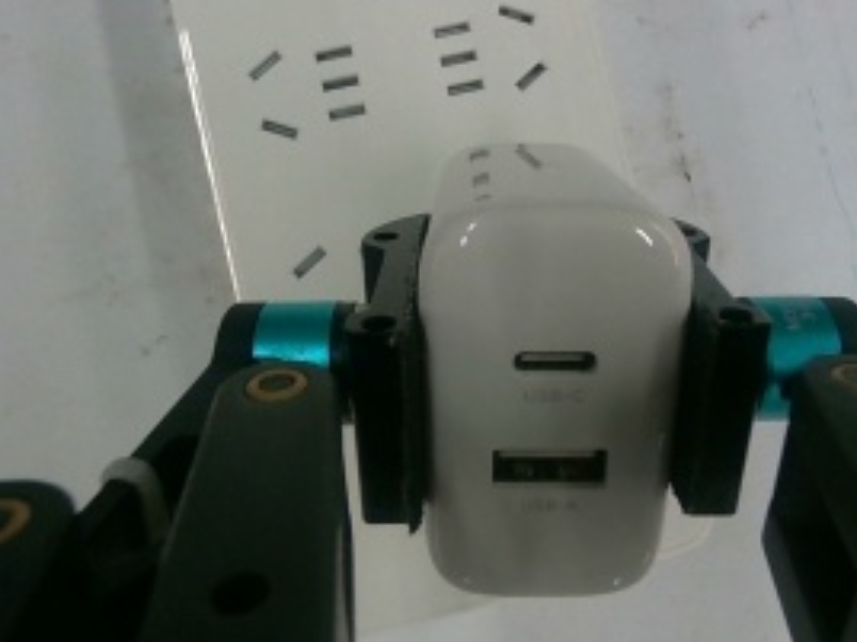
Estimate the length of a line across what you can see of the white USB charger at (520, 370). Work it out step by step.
Physical size ≈ 3.1 cm
Edges: (430, 370), (679, 370)
Size in pixels = 679 − 430 = 249 px
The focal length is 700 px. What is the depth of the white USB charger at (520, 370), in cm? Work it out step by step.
Depth = focal length × physical size / size in pixels = 700 × 3.1 / 249 = 8.7 cm
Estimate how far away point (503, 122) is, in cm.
14.6
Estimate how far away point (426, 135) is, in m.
0.145
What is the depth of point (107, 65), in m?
0.170
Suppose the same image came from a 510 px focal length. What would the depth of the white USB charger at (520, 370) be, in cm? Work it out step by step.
Depth = focal length × physical size / size in pixels = 510 × 3.1 / 249 = 6.3 cm
